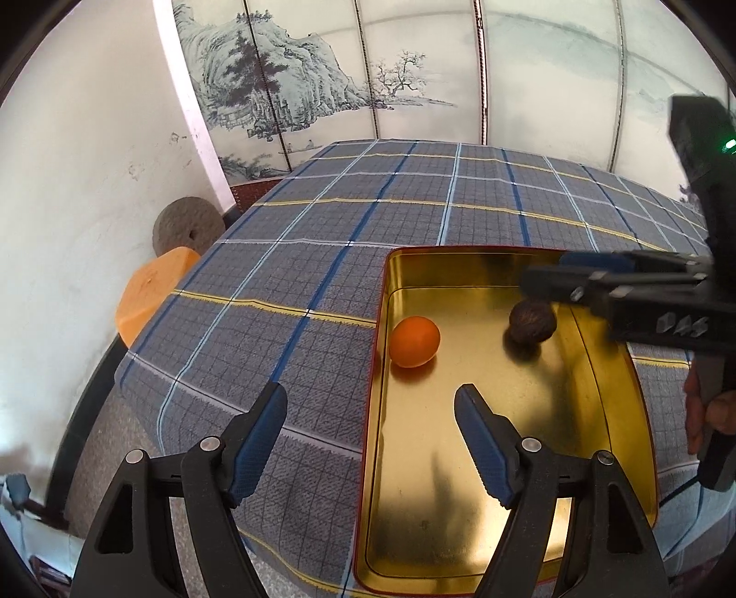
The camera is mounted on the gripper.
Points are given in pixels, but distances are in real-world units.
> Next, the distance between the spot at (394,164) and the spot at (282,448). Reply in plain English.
Straight line: 496 mm.
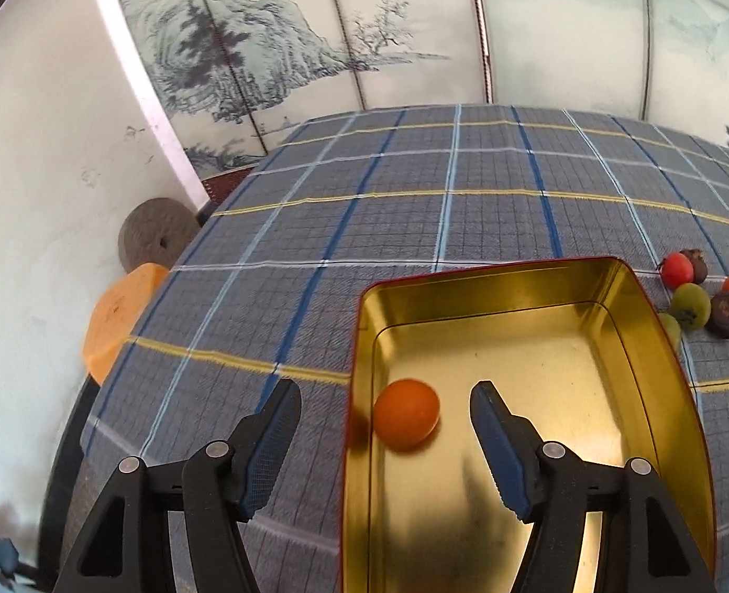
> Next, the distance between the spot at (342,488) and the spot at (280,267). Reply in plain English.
Straight line: 226 mm.
